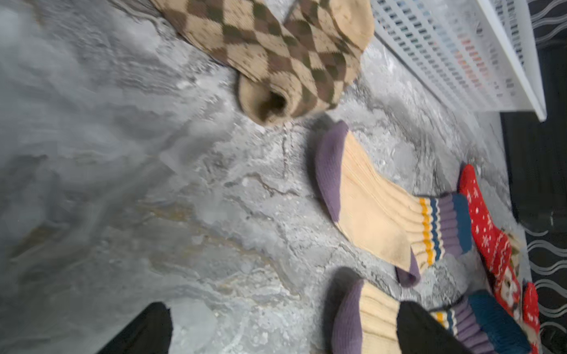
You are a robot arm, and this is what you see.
The distance between the lens and point (508, 81) is 29.2 cm.
Seen from the camera, point (481, 262) lies at a depth of 41.9 cm.
Between point (19, 164) and point (332, 24), the one more in the foreground is point (19, 164).
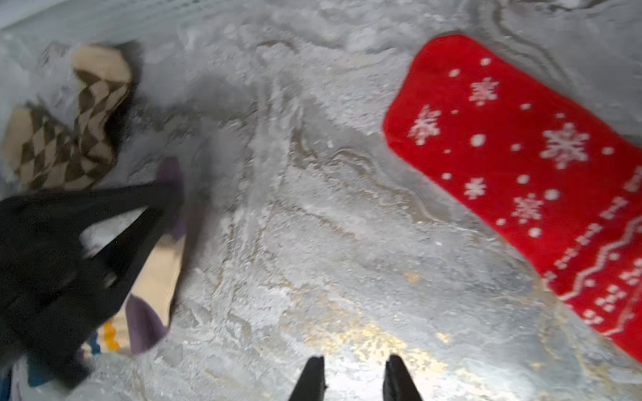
The distance between the lens and point (169, 325) is 30.7 cm.
Seen from the camera, point (369, 383) lies at a depth of 22.1 cm.
Between point (265, 286) and point (421, 276), the one more in the foreground is point (421, 276).
